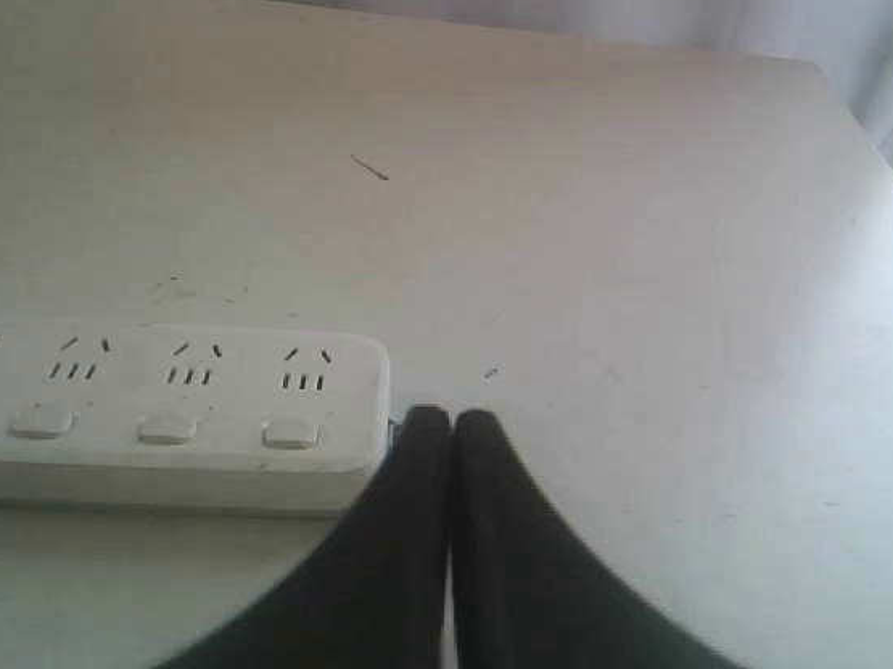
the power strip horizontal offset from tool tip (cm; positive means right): -10.7
